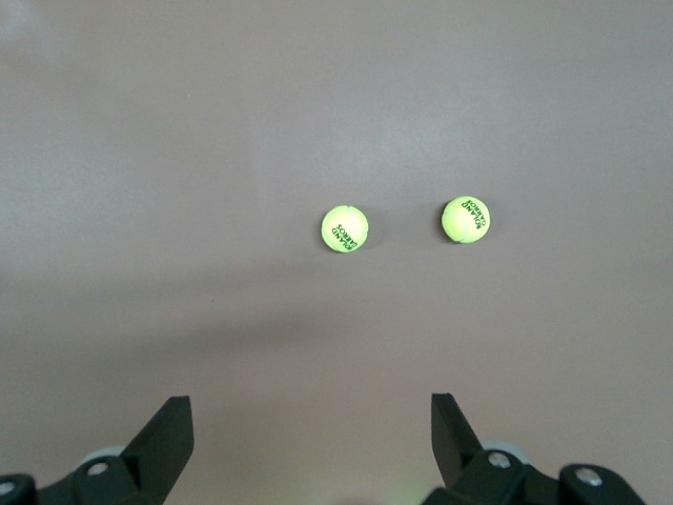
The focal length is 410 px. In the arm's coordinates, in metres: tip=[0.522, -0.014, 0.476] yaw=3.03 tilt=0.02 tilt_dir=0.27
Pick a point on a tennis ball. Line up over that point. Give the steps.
Tennis ball: pixel (344, 223)
Spot straight below the gripper: (336, 253)
Gap right in the image ≈ 0.013 m
Gap up in the image ≈ 0.051 m
Image right, in the arm's axes = (cos(yaw), sin(yaw)) = (cos(3.03), sin(3.03)) = (-0.994, 0.111)
Image up, in the arm's axes = (-sin(yaw), cos(yaw)) = (-0.111, -0.994)
Move = gap right × image right + gap up × image up = 0.013 × (-0.994, 0.111) + 0.051 × (-0.111, -0.994) = (-0.019, -0.049) m
Goal = tip + move = (0.522, -0.014) + (-0.019, -0.049) = (0.503, -0.063) m
Length of the move = √((-0.019)² + (-0.049)²) = 0.053 m
Lined up before the move (within 0.02 m)? 0.053 ≥ 0.02, so no
